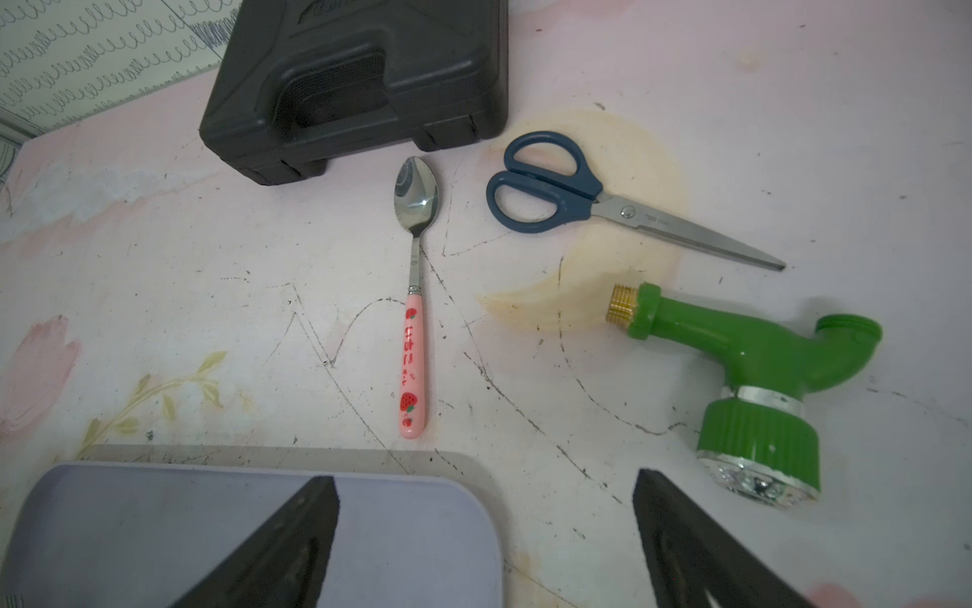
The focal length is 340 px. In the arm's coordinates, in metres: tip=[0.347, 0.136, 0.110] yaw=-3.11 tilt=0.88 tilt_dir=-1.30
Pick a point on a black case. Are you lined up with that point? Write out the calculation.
Black case: pixel (357, 79)
Where the gripper would land if lowered vertically: (532, 472)
Gap right in the picture ≈ -0.106 m
Gap up in the picture ≈ 0.240 m
Picture right, in the arm's axes = (cos(yaw), sin(yaw)) = (cos(-3.11), sin(-3.11)) = (-1.000, -0.032)
Picture up, in the arm's axes = (-sin(yaw), cos(yaw)) = (0.032, -1.000)
Move = gap right × picture right + gap up × picture up = -0.106 × (-1.000, -0.032) + 0.240 × (0.032, -1.000) = (0.114, -0.237) m
Target = tip + move = (0.347, 0.136) + (0.114, -0.237) = (0.461, -0.101) m
Length of the move = √(0.114² + (-0.237)²) = 0.263 m
Lined up (within 0.02 m)? 0.263 ≥ 0.02, so no
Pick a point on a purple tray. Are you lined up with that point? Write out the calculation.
Purple tray: pixel (420, 542)
Where the gripper would land if lowered vertically: (532, 472)
Gap right in the picture ≈ -0.062 m
Gap up in the picture ≈ -0.033 m
Picture right, in the arm's axes = (cos(yaw), sin(yaw)) = (cos(-3.11), sin(-3.11)) = (-1.000, -0.032)
Picture up, in the arm's axes = (-sin(yaw), cos(yaw)) = (0.032, -1.000)
Move = gap right × picture right + gap up × picture up = -0.062 × (-1.000, -0.032) + (-0.033) × (0.032, -1.000) = (0.061, 0.035) m
Target = tip + move = (0.347, 0.136) + (0.061, 0.035) = (0.408, 0.171) m
Length of the move = √(0.061² + 0.035²) = 0.070 m
Lined up (within 0.02 m)? 0.070 ≥ 0.02, so no
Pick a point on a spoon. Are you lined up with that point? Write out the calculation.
Spoon: pixel (415, 295)
Where the gripper would land if lowered vertically: (532, 472)
Gap right in the picture ≈ -0.070 m
Gap up in the picture ≈ 0.097 m
Picture right, in the arm's axes = (cos(yaw), sin(yaw)) = (cos(-3.11), sin(-3.11)) = (-1.000, -0.032)
Picture up, in the arm's axes = (-sin(yaw), cos(yaw)) = (0.032, -1.000)
Move = gap right × picture right + gap up × picture up = -0.070 × (-1.000, -0.032) + 0.097 × (0.032, -1.000) = (0.073, -0.095) m
Target = tip + move = (0.347, 0.136) + (0.073, -0.095) = (0.420, 0.041) m
Length of the move = √(0.073² + (-0.095)²) = 0.120 m
Lined up (within 0.02 m)? 0.120 ≥ 0.02, so no
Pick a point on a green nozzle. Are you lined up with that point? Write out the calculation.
Green nozzle: pixel (758, 369)
Where the gripper would land if lowered vertically: (532, 472)
Gap right in the picture ≈ 0.101 m
Gap up in the picture ≈ 0.041 m
Picture right, in the arm's axes = (cos(yaw), sin(yaw)) = (cos(-3.11), sin(-3.11)) = (-1.000, -0.032)
Picture up, in the arm's axes = (-sin(yaw), cos(yaw)) = (0.032, -1.000)
Move = gap right × picture right + gap up × picture up = 0.101 × (-1.000, -0.032) + 0.041 × (0.032, -1.000) = (-0.100, -0.044) m
Target = tip + move = (0.347, 0.136) + (-0.100, -0.044) = (0.247, 0.092) m
Length of the move = √((-0.100)² + (-0.044)²) = 0.109 m
Lined up (within 0.02 m)? 0.109 ≥ 0.02, so no
